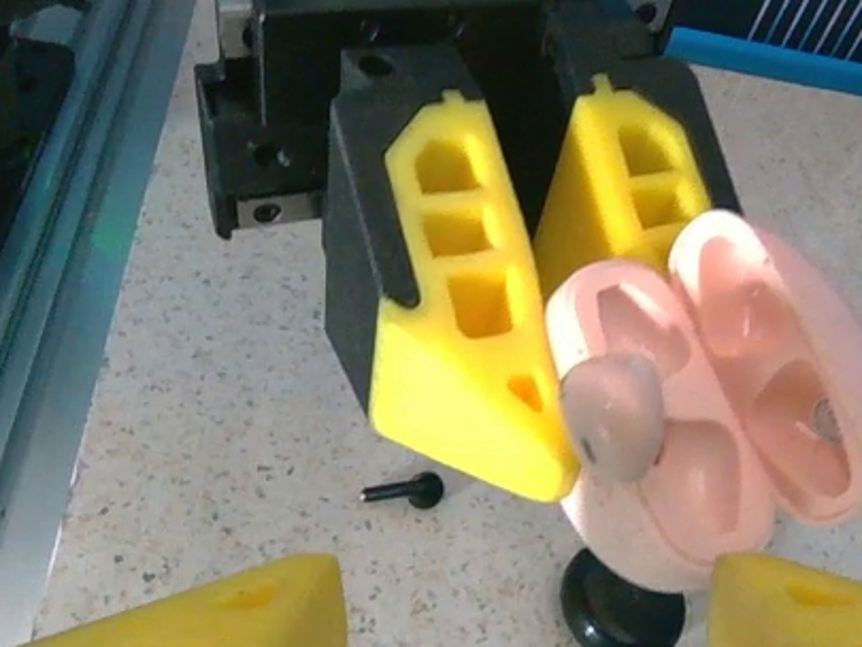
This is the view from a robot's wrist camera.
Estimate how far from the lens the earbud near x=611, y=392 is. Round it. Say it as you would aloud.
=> Ten centimetres.
